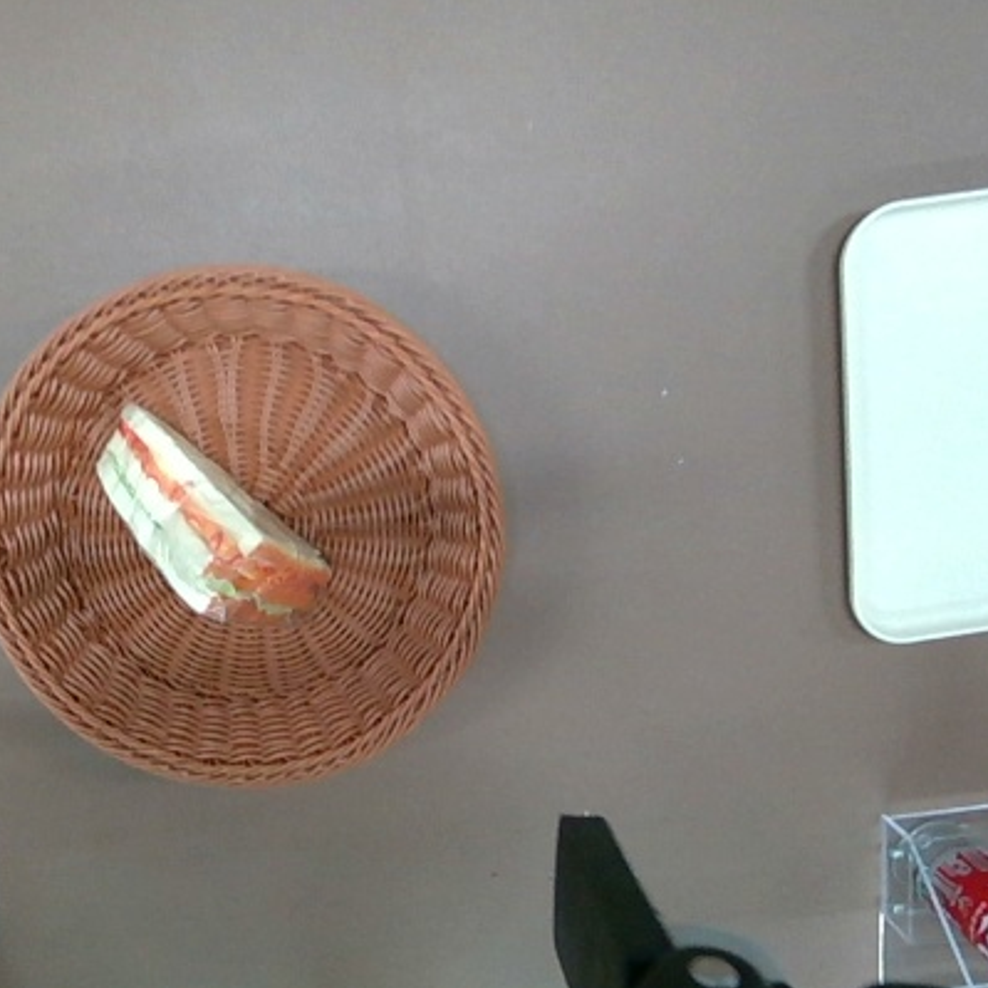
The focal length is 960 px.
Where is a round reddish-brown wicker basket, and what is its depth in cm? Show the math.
Position in the image: (300, 387)
Edges: (236, 268), (236, 783)
Span in the image = 783 - 268 = 515 px
True span ≈ 28.7 cm
Distance from the camera = focal length * true span / span in the image = 960 * 28.7 / 515 = 53.5 cm
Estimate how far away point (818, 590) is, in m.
0.598
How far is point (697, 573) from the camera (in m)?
0.595
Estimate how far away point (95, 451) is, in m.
0.563
